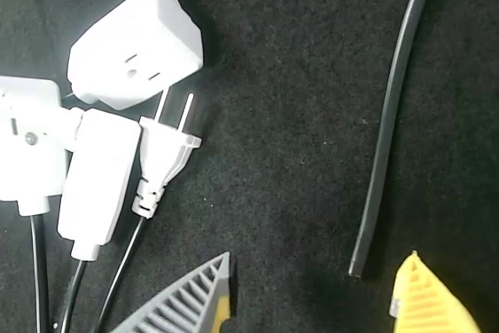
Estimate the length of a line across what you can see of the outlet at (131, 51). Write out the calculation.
Real size ≈ 5.7 cm
Endpoints: (72, 86), (190, 18)
Apparent size = √((190 - 72)² + (86 - 18)²) = 136 px
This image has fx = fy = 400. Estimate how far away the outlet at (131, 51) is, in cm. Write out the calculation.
Distance from the camera = focal length · real size / apparent size = 400 · 5.7 / 136 = 16.8 cm
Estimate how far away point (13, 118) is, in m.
0.160
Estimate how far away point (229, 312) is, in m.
0.117
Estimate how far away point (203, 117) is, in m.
0.169
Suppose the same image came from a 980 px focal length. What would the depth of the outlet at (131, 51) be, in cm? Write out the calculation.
Distance from the camera = focal length · real size / apparent size = 980 · 5.7 / 136 = 41.1 cm
